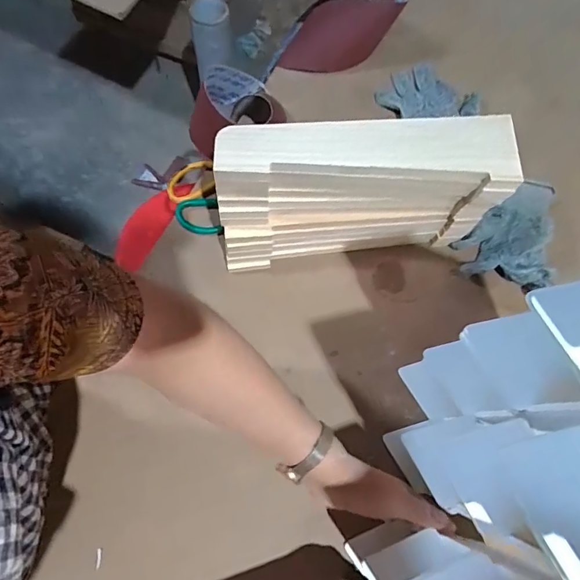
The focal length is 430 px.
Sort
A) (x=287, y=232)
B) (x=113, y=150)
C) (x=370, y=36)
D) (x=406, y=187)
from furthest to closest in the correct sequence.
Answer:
(x=113, y=150)
(x=370, y=36)
(x=287, y=232)
(x=406, y=187)

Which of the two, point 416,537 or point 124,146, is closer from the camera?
point 416,537

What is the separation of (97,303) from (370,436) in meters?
0.36

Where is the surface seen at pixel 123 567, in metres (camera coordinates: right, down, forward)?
(-0.173, 0.290, 0.451)

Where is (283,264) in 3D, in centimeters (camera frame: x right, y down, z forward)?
(-0.8, -3.2, 55.4)

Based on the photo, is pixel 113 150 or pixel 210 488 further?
pixel 113 150

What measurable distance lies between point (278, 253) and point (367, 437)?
0.798 feet

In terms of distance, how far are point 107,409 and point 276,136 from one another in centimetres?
35.7

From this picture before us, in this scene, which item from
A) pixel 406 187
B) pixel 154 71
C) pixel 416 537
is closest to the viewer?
pixel 416 537

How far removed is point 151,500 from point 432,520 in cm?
29.9

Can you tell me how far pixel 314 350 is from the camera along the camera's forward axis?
1.740 ft

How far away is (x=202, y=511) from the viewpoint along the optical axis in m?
0.48

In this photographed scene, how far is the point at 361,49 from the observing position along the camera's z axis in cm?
66.9

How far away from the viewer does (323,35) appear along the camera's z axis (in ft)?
2.14

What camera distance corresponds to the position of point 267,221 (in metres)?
0.49

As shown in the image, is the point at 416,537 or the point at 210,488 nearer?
the point at 416,537

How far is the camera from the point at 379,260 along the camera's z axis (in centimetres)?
56.5

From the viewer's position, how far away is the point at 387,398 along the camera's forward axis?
516mm

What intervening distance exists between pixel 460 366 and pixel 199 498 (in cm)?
31.8

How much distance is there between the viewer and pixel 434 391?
0.42m

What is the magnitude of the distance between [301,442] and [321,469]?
1.09 inches

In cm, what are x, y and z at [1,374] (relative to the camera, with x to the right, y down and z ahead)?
(-14.4, 4.2, 21.6)

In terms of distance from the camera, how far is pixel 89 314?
0.25 m
